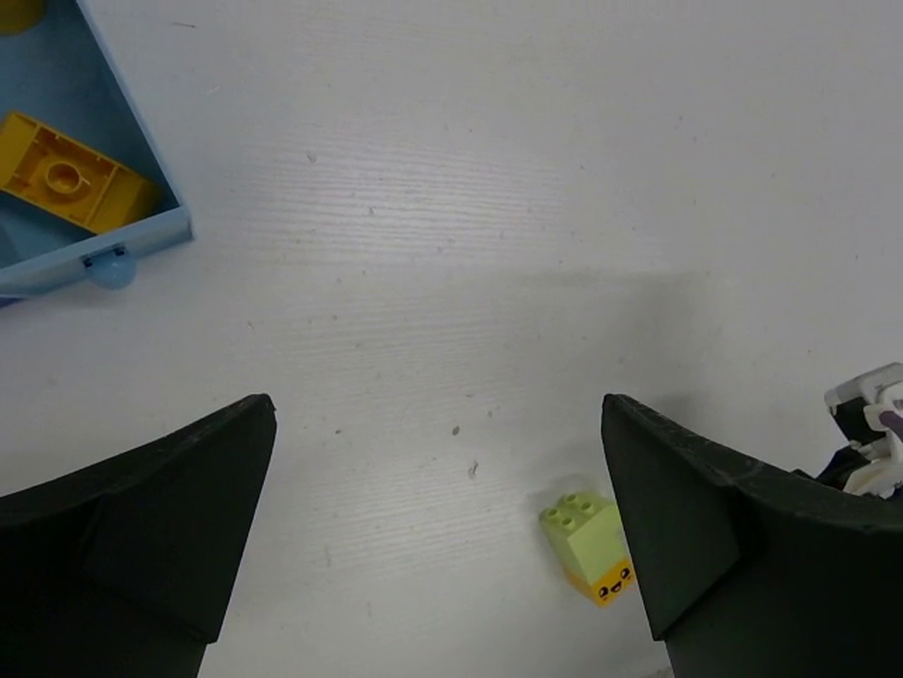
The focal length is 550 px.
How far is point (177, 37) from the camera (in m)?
0.26
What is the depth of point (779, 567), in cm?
6.8
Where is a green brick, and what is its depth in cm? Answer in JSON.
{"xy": [582, 526], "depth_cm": 33.4}
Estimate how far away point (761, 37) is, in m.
0.42
